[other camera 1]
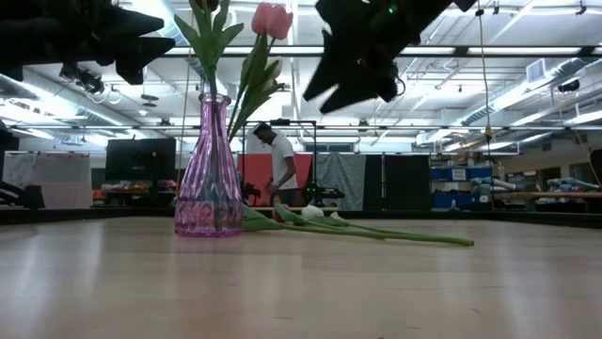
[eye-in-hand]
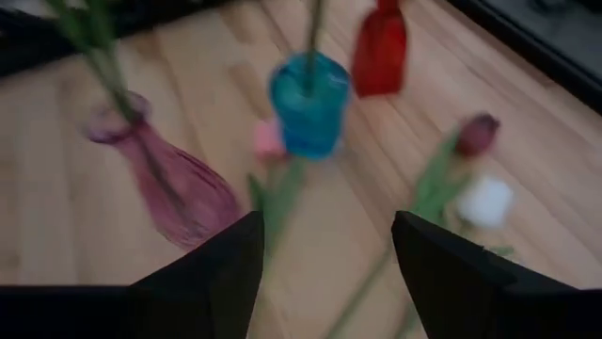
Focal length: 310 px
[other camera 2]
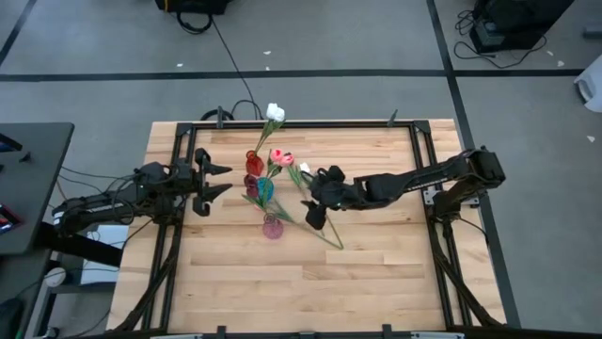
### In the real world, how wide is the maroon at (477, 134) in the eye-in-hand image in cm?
around 3.2 centimeters

